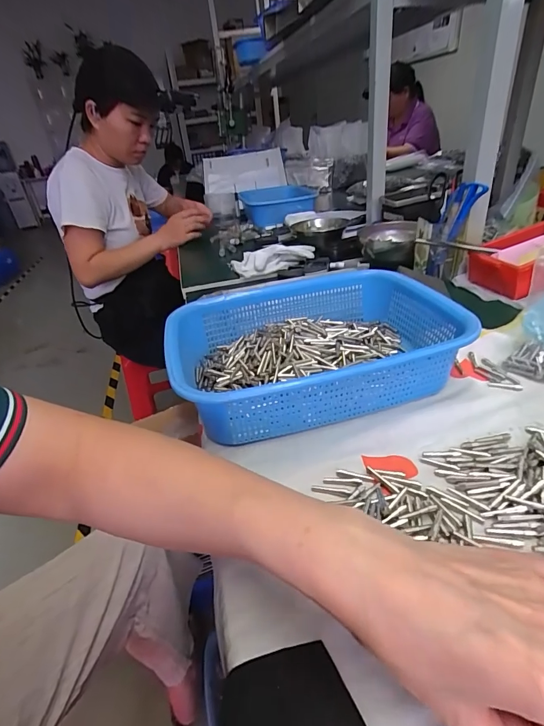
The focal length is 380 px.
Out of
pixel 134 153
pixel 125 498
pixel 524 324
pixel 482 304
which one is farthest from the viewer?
pixel 134 153

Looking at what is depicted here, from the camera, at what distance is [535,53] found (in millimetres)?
741

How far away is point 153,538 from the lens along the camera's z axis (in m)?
0.239

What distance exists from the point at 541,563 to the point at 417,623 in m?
0.071

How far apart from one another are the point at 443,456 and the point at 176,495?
0.217 meters

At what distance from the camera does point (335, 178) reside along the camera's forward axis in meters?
1.606

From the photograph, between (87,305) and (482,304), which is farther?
(87,305)

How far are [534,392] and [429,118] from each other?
6.781 ft

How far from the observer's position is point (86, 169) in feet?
2.802

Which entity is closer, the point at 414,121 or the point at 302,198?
the point at 302,198

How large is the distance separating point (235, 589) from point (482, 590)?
5.68 inches

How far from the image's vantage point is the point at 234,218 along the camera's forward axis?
3.876 feet

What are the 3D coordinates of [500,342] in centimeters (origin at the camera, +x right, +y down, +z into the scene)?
(25.7, -2.3, 43.1)

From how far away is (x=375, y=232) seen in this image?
28.74 inches

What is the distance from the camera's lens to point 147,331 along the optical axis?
110.9 centimetres

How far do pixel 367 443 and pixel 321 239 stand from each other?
1.816 ft

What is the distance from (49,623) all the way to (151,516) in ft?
1.230

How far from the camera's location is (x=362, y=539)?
18.0 cm

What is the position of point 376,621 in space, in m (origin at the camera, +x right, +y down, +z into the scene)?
(0.044, 0.109, 0.163)

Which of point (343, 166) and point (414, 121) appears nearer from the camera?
point (343, 166)

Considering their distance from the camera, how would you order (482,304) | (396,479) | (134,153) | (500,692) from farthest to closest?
(134,153), (482,304), (396,479), (500,692)

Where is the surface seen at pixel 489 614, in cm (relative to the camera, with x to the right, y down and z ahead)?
(8.7, 10.0, 15.3)

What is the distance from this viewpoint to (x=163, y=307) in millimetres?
1132
